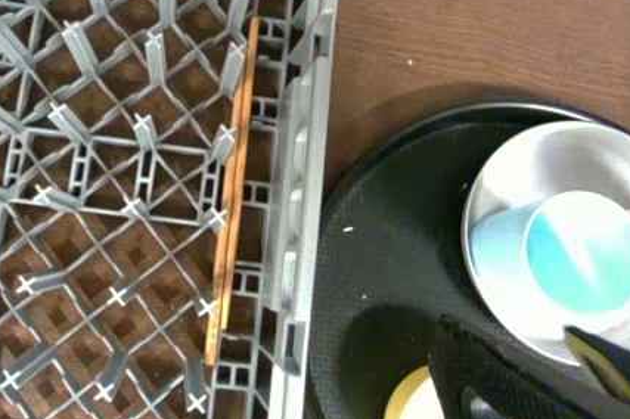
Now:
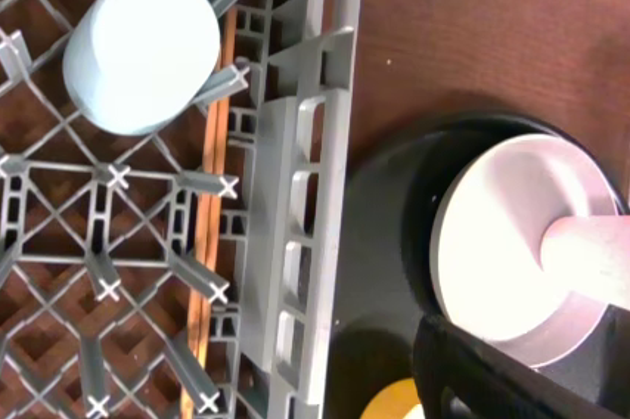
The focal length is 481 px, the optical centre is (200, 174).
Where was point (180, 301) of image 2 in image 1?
[210, 259]
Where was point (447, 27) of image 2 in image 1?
[471, 30]
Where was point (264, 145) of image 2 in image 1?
[283, 126]
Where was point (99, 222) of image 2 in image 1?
[144, 184]
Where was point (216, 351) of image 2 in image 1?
[240, 305]
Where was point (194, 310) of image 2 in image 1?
[219, 261]
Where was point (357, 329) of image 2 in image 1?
[387, 304]
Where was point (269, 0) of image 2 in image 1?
[288, 12]
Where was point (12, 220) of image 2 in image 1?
[78, 179]
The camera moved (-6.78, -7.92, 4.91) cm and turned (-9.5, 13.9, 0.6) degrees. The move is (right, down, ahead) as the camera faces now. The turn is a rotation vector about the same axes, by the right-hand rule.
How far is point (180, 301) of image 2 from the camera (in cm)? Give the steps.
In image 1: (210, 259)
Lens distortion: small
Corrected for the turn = (210, 259) rotated by (9.5, -13.9, -0.6) degrees = (93, 180)
Parallax in y = 180 − 301 = -121 px
Pixels from centre = 180 − 174 = 6 px
Depth = (focal length × move down − pixels from centre × move ahead) / parallax = (481 × (-7.92) − 6 × 4.91) / (-121) = (-3809.52 − 29.46) / (-121) = -3838.98 / (-121) = 31.7 cm
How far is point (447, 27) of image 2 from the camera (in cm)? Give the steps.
In image 1: (471, 30)
Lens distortion: small
Corrected for the turn = (471, 30) rotated by (9.5, -13.9, -0.6) degrees = (343, -45)
Parallax in x = 343 − 447 = -104 px
Pixels from centre = 343 − 200 = 143 px
Depth = (focal length × move right − pixels from centre × move ahead) / parallax = (481 × (-6.78) − 143 × 4.91) / (-104) = (-3261.18 − 702.13) / (-104) = -3963.31 / (-104) = 38.1 cm
